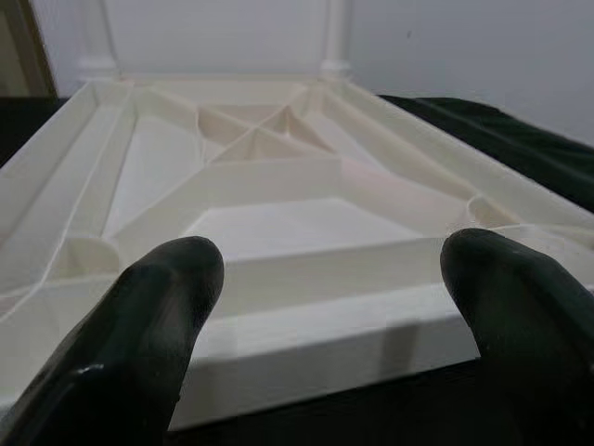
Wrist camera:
> Which is further into the scene, the surface at <239, 92> or the surface at <182, 216>? Tell me briefly.
The surface at <239, 92> lies farther out.
> Is it the case that the surface at <481, 236> lies farther from the camera than the surface at <65, 51>?
No.
> What's the range from the camera to the surface at <497, 238>? [millimetres] Tell me briefly.
Around 88mm.
> How far is the surface at <395, 182> from me, looking through this camera? [millimetres] Tell me briefly.
The camera is 274mm from the surface at <395, 182>.
